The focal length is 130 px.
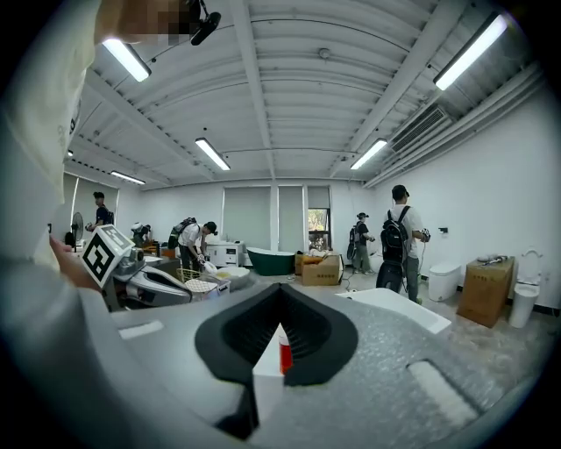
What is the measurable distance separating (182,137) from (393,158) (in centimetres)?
438.1

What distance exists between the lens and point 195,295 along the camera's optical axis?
117.6 cm

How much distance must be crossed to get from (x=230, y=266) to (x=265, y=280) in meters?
1.126

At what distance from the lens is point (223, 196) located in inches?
152.86

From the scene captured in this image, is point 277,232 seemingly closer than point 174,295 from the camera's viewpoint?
No

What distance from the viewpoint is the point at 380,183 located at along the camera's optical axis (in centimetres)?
324.5

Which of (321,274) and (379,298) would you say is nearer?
(379,298)

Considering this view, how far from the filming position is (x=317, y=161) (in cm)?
304.7

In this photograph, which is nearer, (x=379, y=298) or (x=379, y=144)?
(x=379, y=298)

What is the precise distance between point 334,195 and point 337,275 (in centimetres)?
235.5

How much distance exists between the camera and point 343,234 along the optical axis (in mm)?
3631

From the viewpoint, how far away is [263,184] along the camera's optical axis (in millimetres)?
3865

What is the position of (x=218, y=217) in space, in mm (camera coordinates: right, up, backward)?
(-1924, 195, -3861)

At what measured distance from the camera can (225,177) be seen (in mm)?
3663

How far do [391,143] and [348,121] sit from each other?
1.084 m

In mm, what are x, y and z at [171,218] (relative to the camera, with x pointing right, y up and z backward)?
(-3849, 161, -3879)

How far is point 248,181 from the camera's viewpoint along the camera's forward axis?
3890mm

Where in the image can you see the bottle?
(285, 356)
